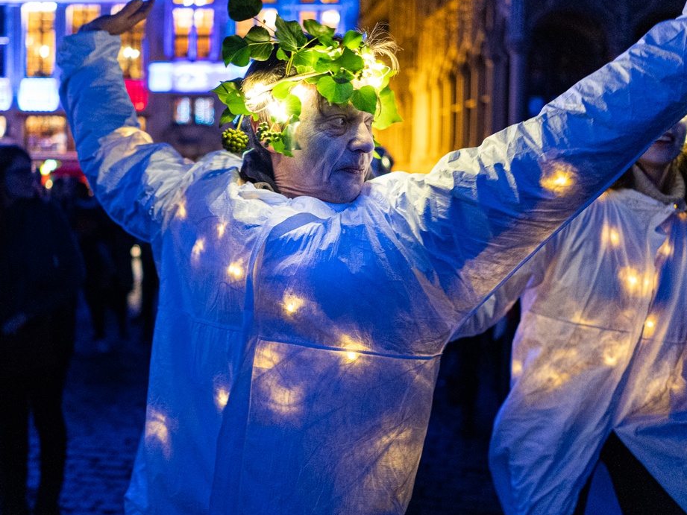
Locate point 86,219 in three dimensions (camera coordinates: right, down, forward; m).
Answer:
(-2.67, -0.39, 9.31)

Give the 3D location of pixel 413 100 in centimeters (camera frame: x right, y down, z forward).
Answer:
(239, -539, 3114)

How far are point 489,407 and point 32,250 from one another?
4.11 m

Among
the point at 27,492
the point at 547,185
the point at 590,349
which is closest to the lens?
the point at 547,185

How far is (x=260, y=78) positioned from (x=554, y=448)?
1669 millimetres

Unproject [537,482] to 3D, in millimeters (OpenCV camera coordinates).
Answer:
(652, 758, 3125)

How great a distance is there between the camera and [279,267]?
188 cm

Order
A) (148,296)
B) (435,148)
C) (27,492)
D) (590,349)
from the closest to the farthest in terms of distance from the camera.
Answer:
1. (590,349)
2. (27,492)
3. (148,296)
4. (435,148)

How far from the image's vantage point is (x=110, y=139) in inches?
96.6

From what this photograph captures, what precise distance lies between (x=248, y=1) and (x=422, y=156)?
27766 millimetres

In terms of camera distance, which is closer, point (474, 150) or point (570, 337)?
point (474, 150)

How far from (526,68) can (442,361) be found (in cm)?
1311

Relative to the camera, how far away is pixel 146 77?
3090 cm

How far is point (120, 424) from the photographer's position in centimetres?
648

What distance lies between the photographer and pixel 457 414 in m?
7.12

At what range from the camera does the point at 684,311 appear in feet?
10.4

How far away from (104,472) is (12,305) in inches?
57.5

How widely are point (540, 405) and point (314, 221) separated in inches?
61.9

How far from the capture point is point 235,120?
2393mm

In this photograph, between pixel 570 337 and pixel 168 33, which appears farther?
pixel 168 33

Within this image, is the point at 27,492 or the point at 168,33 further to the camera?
the point at 168,33

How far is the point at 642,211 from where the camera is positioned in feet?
10.6

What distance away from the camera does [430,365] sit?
1.94 m
